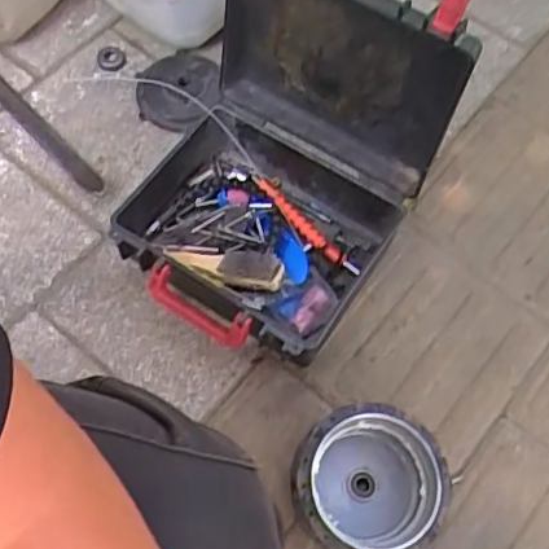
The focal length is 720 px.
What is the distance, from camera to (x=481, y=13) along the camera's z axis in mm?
1019

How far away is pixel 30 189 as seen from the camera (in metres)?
0.922

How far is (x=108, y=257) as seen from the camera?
89.9 cm

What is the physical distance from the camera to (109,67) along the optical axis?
102.9 cm

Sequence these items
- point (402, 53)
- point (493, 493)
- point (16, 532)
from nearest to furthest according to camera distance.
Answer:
point (16, 532) → point (402, 53) → point (493, 493)

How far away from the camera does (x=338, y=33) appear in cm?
73.5

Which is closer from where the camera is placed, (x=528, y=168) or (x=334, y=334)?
(x=334, y=334)

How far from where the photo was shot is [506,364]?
2.767 feet

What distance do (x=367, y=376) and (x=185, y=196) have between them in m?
0.312

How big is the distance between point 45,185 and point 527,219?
2.032ft

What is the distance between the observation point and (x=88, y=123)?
986mm

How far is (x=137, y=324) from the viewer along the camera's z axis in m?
0.857

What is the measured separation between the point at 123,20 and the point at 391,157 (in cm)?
50.6

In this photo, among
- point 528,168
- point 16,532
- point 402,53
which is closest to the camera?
point 16,532

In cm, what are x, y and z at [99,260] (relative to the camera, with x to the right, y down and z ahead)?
(-21.8, -1.7, 89.5)

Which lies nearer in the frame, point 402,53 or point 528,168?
point 402,53

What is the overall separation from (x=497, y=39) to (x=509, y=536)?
26.53 inches

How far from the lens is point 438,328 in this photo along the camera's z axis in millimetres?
855

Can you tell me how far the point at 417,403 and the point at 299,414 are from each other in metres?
0.135

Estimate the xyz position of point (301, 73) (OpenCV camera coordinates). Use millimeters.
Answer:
(30, -231, 822)

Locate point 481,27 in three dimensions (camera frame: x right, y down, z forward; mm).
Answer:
(299, -357, 1038)

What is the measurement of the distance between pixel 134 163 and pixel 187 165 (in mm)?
85

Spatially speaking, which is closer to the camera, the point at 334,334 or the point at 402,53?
the point at 402,53
